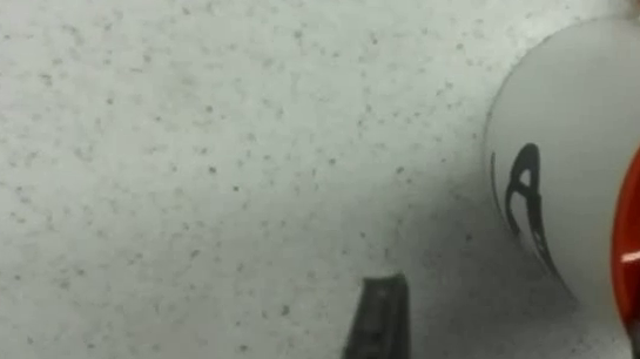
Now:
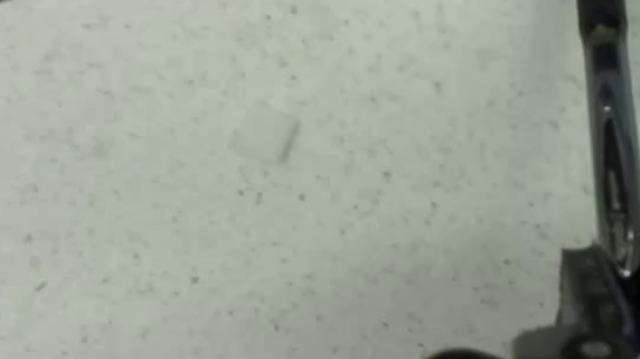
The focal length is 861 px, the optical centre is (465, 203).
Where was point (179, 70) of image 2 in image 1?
out of view
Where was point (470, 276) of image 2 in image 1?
out of view
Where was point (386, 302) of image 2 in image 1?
out of view
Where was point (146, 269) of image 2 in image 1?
out of view
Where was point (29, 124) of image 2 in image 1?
out of view
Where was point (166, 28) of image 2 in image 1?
out of view
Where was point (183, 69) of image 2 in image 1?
out of view
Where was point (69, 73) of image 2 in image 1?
out of view
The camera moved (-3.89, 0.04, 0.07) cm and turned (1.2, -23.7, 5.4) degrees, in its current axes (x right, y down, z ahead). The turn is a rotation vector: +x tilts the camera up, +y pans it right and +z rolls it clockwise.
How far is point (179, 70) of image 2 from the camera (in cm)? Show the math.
In image 1: out of view, so can't triangulate
Depth by eye ≈ 26.8 cm
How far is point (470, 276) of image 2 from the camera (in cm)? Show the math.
In image 1: out of view, so can't triangulate
Depth by eye ≈ 26.9 cm
